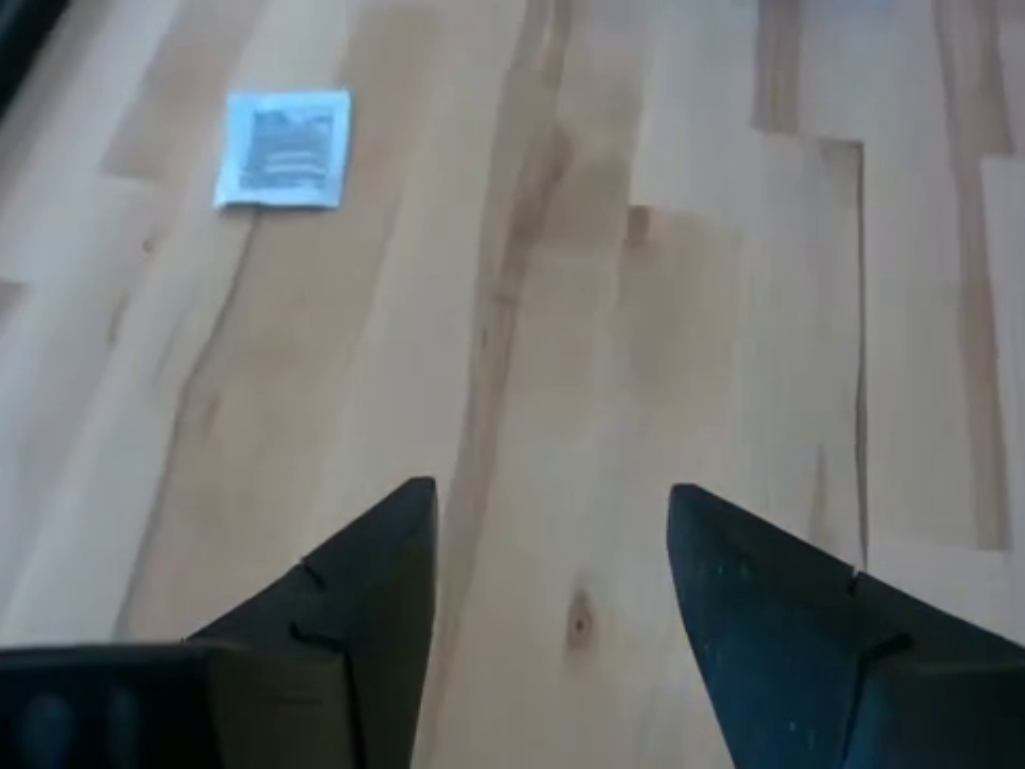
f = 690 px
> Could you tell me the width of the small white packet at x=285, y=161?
About 5.1 cm
